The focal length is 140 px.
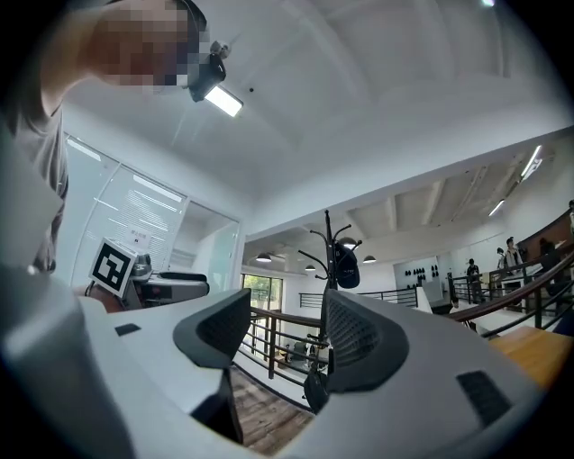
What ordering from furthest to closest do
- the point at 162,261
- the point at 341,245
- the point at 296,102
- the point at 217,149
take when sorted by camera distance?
the point at 217,149
the point at 296,102
the point at 162,261
the point at 341,245

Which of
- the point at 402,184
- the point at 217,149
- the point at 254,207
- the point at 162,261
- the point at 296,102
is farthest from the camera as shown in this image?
the point at 254,207

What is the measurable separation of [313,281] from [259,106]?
22.864 ft

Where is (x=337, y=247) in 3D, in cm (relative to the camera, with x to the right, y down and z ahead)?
(28.9, 10.7, 75.2)

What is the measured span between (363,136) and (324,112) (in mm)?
745

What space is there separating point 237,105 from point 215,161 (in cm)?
126.1

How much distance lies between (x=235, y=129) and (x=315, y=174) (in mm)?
1475

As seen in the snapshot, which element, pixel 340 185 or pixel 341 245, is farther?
pixel 340 185

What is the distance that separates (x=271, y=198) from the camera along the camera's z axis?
2211mm

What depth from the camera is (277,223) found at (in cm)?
186.7

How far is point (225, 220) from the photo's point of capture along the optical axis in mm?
2128

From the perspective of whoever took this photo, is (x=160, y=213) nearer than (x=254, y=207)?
Yes

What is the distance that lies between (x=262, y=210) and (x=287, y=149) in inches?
45.07

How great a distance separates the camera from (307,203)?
1611 mm

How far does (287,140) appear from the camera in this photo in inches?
79.97

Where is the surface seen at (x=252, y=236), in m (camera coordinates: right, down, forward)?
(-0.571, 0.113, 2.231)

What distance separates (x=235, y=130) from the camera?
1.796 metres

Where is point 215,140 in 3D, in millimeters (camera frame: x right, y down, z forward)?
(-1109, -1377, 1750)

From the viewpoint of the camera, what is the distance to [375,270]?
5401 millimetres

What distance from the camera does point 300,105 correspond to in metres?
1.561

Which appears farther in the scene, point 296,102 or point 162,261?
point 296,102

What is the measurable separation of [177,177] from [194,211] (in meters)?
0.541

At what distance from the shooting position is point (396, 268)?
200.48 inches
